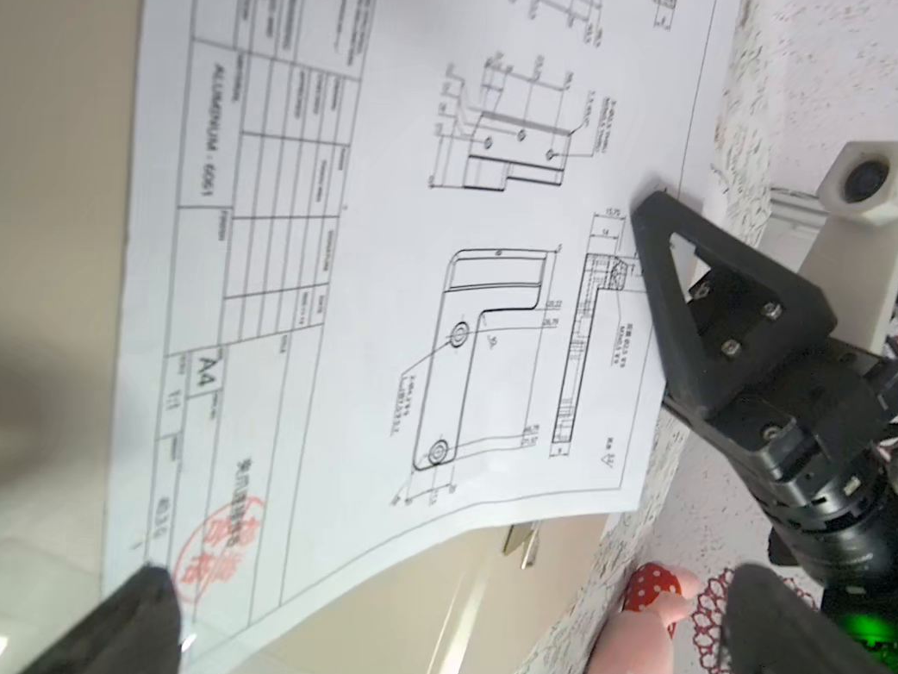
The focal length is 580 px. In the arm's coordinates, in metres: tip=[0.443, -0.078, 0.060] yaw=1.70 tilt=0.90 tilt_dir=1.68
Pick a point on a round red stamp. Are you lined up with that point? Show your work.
Round red stamp: pixel (217, 554)
Going straight down, the gripper lands at: (238, 433)
Error right in the image ≈ -0.011 m
Error up in the image ≈ -0.027 m
Image right, in the arm's axes = (cos(yaw), sin(yaw)) = (cos(1.70), sin(1.70)) = (-0.129, 0.992)
Image up, in the arm's axes = (-sin(yaw), cos(yaw)) = (-0.992, -0.129)
Move = error right * image right + error up * image up = -0.011 * (-0.129, 0.992) + (-0.027) * (-0.992, -0.129) = (0.028, -0.007) m
New position = tip + move = (0.443, -0.078) + (0.028, -0.007) = (0.471, -0.085) m
Distance to move = sqrt(0.028^2 + (-0.007)^2) = 0.029 m
Lined up (within 0.02 m)? 0.029 >= 0.02, so no
